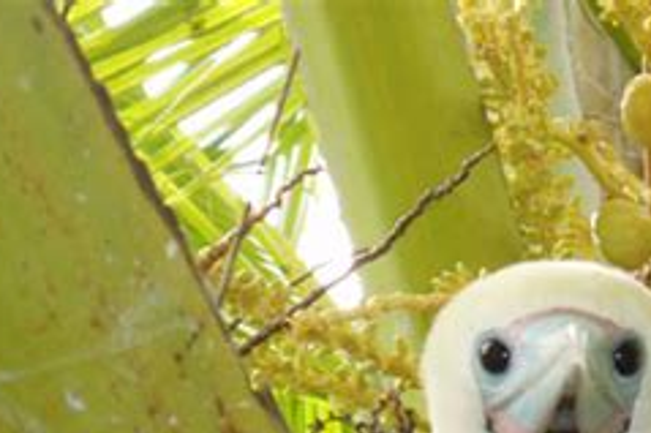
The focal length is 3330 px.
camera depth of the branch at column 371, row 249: 4.8 feet
